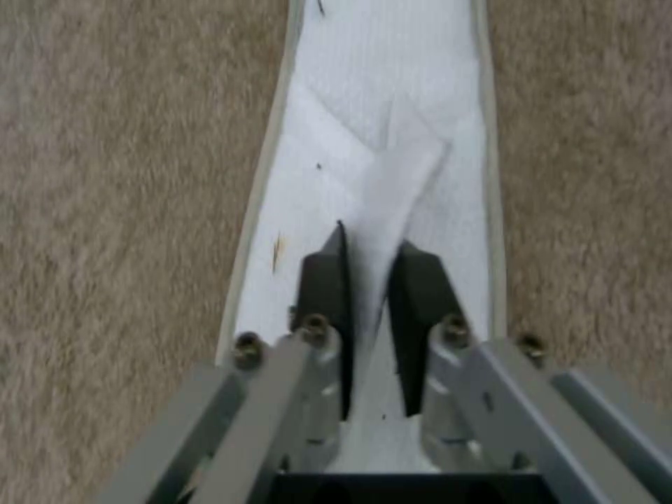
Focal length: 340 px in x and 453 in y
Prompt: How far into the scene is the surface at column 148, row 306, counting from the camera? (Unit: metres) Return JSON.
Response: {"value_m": 0.156}

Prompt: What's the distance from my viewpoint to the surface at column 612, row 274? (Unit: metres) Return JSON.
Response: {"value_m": 0.140}

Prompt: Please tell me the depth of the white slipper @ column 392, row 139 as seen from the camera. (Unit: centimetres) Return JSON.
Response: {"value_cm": 15.6}

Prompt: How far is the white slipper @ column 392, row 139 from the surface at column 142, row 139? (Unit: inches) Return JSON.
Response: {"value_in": 4.8}

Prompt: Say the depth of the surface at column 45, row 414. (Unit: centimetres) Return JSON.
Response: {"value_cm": 15.4}

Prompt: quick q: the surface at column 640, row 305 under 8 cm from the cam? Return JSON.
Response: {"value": false}

